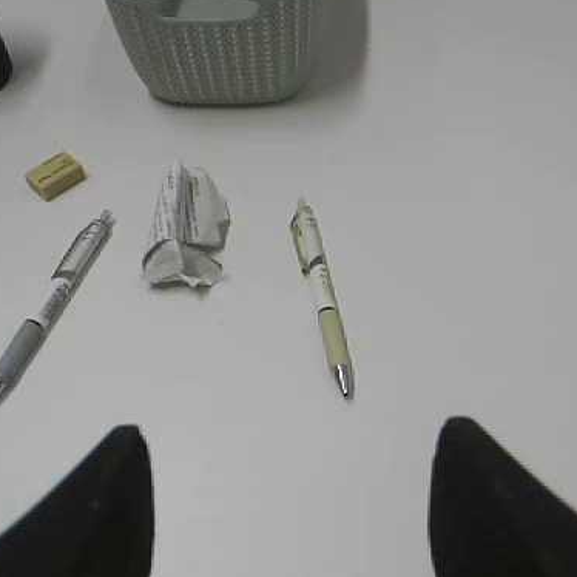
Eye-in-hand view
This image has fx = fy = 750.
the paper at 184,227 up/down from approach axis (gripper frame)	down: 5.8 centimetres
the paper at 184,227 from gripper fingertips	33.2 centimetres
